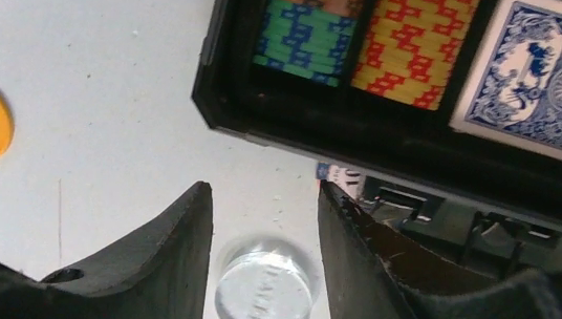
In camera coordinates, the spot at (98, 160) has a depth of 0.254 meters.
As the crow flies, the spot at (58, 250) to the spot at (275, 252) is 0.134 meters.
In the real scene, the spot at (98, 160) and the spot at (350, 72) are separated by 0.150 meters, point to point.
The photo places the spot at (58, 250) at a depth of 0.275 meters.
